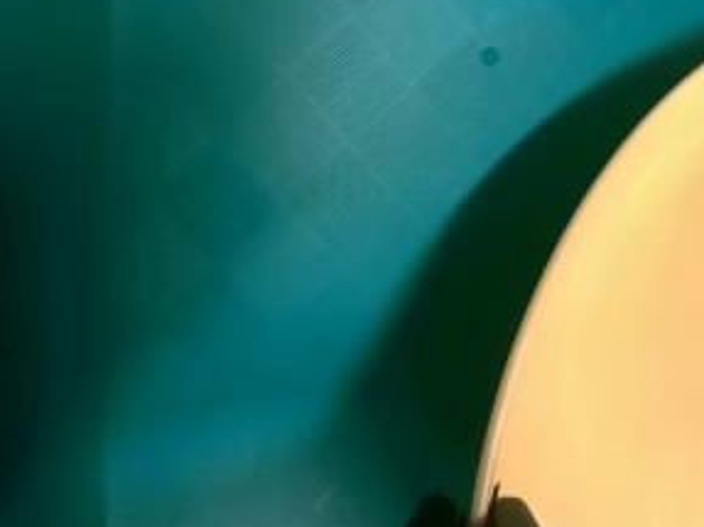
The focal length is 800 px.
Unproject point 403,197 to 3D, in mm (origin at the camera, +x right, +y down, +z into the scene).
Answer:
(8, -10, 121)

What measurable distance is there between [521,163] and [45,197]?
0.068m

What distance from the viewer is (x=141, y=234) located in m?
0.114

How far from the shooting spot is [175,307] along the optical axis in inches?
4.59

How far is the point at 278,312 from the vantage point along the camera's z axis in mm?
120

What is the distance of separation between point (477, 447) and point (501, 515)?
4.7cm

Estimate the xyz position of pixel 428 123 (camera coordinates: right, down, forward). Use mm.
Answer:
(12, -21, 120)

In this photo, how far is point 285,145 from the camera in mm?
116

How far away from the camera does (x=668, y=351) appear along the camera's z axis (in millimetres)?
121

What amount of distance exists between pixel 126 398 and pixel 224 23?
2.11 inches

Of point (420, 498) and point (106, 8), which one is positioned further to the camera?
point (420, 498)

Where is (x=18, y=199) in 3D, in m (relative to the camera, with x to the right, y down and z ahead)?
(-0.042, -0.008, 0.110)

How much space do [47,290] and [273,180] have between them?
0.033 m

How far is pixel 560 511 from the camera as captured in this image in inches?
4.46

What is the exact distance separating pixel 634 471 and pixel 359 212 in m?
0.058

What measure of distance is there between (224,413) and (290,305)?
18 mm

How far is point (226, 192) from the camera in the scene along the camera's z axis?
115 mm

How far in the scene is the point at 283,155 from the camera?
116mm

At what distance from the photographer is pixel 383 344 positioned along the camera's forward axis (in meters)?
0.124
